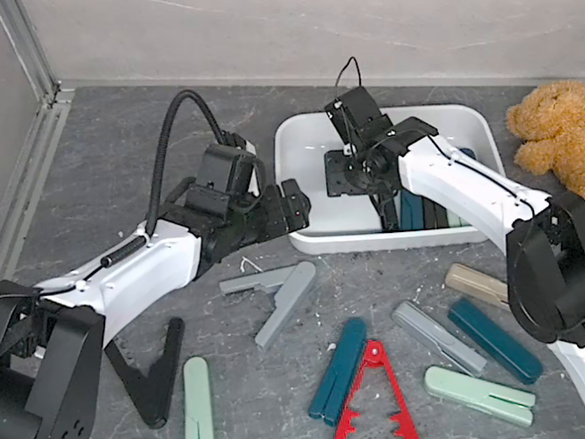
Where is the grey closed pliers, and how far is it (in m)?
(462, 354), 0.865 m
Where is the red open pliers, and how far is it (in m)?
(374, 356), 0.875 m
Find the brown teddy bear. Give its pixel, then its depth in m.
(564, 129), 1.070 m
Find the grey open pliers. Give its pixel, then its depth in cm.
(294, 281), 95.3 cm
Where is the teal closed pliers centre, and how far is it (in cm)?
(341, 377), 85.8 cm
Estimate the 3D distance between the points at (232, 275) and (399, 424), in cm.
32.0
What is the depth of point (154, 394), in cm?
85.4
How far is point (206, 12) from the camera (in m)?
1.148
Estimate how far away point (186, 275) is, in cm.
64.5
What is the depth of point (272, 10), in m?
1.147
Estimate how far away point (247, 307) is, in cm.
94.9
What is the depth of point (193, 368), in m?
0.867
